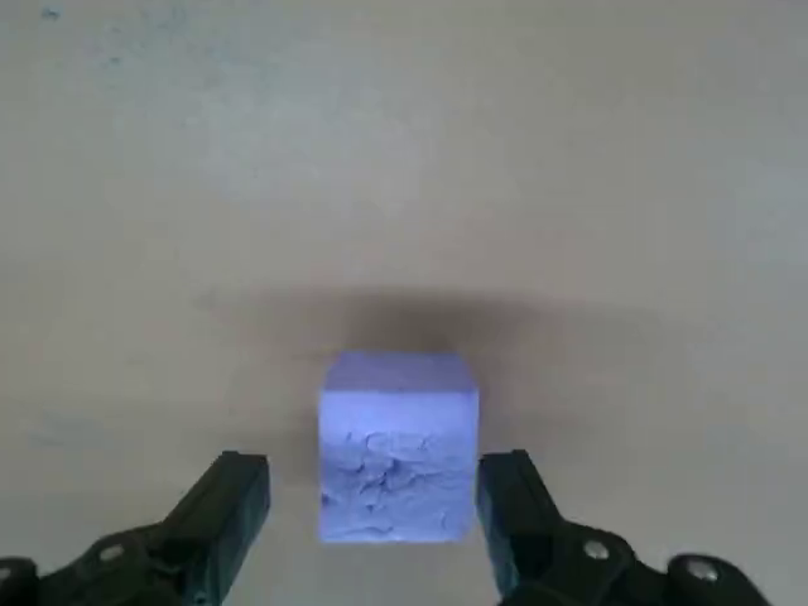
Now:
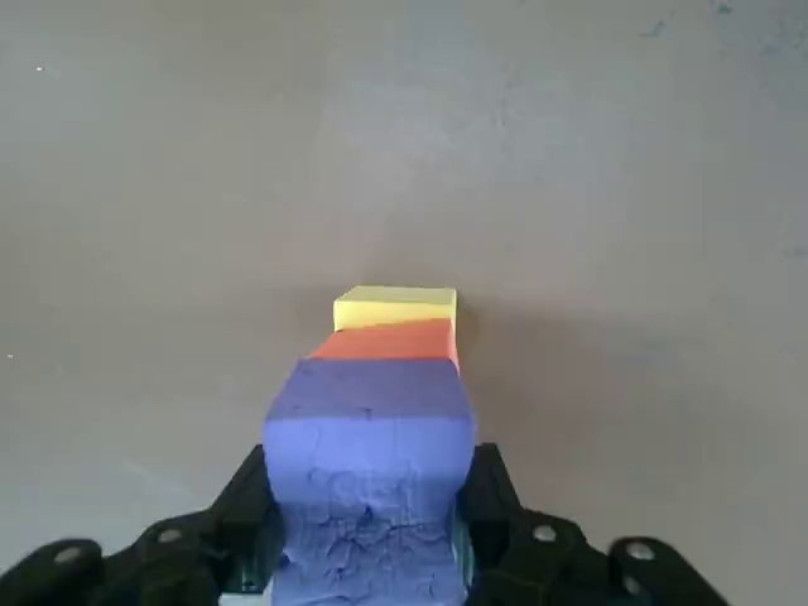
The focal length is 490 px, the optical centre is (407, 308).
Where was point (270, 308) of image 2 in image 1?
out of view
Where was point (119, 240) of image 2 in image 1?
out of view
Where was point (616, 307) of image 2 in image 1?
[14, 380]
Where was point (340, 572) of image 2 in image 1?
moved
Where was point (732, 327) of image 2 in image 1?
[158, 394]
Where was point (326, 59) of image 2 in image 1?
out of view
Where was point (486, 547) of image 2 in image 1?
on the gripper
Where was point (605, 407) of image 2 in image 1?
[33, 503]
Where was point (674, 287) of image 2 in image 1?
[78, 350]
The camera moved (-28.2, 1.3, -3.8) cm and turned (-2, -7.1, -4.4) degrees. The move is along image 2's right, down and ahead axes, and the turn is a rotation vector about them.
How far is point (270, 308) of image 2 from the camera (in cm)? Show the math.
Match in image 1: out of view, so can't triangulate
Depth ≈ 31.5 cm
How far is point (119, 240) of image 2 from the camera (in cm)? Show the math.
Match in image 1: out of view, so can't triangulate
Depth ≈ 31.8 cm
